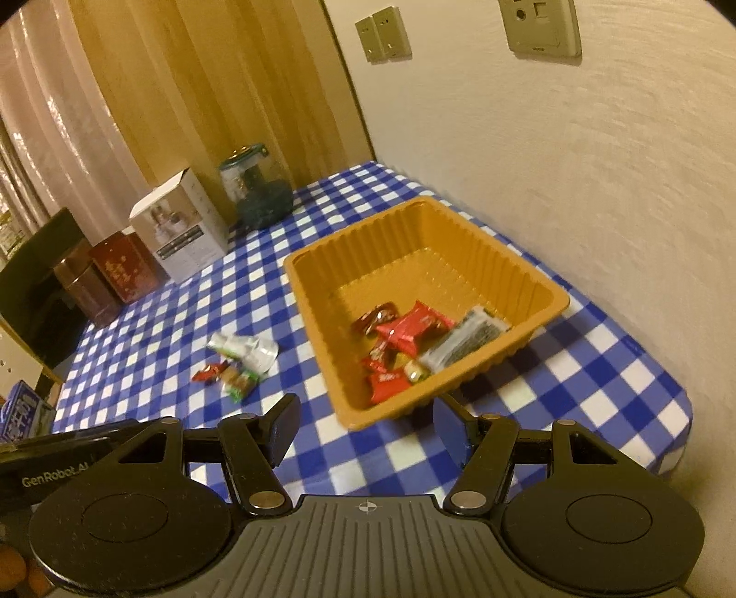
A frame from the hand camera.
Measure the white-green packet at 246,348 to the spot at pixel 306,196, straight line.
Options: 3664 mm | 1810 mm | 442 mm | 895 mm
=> 442 mm
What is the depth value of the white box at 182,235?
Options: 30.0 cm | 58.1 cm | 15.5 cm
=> 58.1 cm
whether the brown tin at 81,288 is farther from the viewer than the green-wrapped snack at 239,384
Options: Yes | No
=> Yes
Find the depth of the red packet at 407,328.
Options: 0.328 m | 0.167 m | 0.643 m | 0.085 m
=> 0.328 m
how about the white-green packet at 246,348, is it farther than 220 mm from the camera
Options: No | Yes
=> Yes
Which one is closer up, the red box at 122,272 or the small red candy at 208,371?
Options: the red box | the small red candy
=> the small red candy
